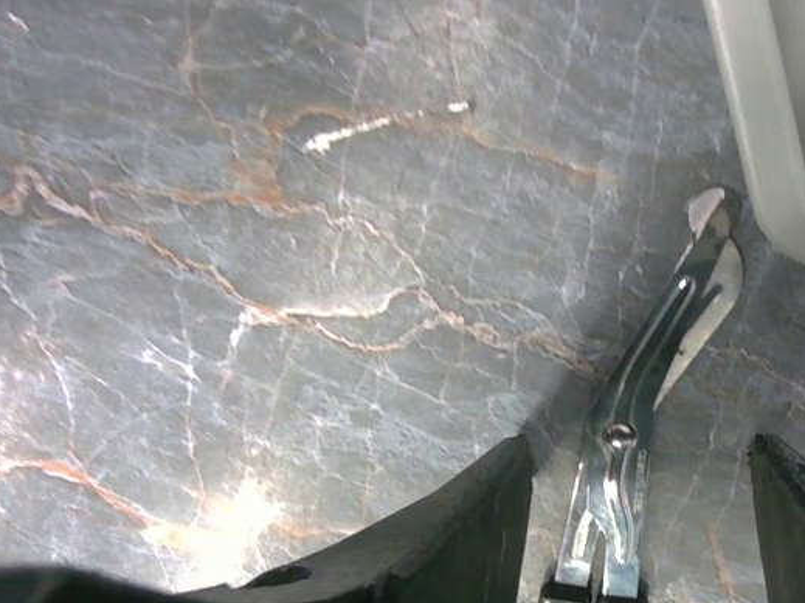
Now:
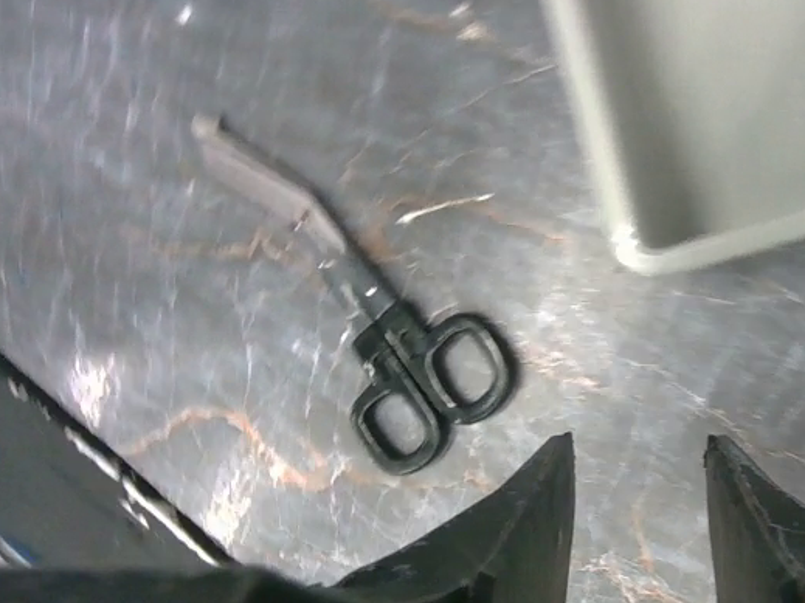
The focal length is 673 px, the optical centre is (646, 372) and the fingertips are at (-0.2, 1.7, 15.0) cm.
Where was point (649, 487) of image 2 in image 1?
[730, 501]
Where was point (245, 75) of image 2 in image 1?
out of view
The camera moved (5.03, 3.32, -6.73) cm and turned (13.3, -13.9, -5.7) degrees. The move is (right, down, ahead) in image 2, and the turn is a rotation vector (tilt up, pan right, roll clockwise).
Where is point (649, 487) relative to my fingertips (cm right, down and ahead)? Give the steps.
Match in image 1: (730, 501)
Lens distortion: small
With the camera's turn undone = (730, 501) rotated by (-13.3, 13.9, 5.7) degrees = (895, 707)
Shift in x = 895 − 649 = 246 px
Pixels from centre = 895 − 646 = 249 px
Depth = (focal length × move right − pixels from centre × move ahead) ÷ shift = (673 × 5.03 − 249 × (-6.73)) ÷ 246 = (3385.19 − (-1675.77)) ÷ 246 = 5060.96 ÷ 246 = 20.6 cm
Right of the camera = (x − centre x) × depth ÷ focal length = (649 − 646) × 20.6 ÷ 673 = 0.1 cm
Down from the camera = (y − centre y) × depth ÷ focal length = (487 − 372) × 20.6 ÷ 673 = 3.5 cm
From the fingertips = (right, down, depth) − fingertips = (0.1, 3.5, 20.6) − (-0.2, 1.7, 15.0) = (0.3, 1.8, 5.6) cm
Between the fingers? no
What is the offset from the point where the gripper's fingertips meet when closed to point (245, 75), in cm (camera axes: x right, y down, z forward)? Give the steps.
Match in image 1: out of view, so can't triangulate
Depth ≈ 22.5 cm
Right of the camera ≈ -13.6 cm
Down from the camera ≈ -10.1 cm
From the fingertips = (right, down, depth) − fingertips = (-13.6, -10.1, 22.5) − (-0.2, 1.7, 15.0) = (-13.4, -11.8, 7.5) cm
Between the fingers? no
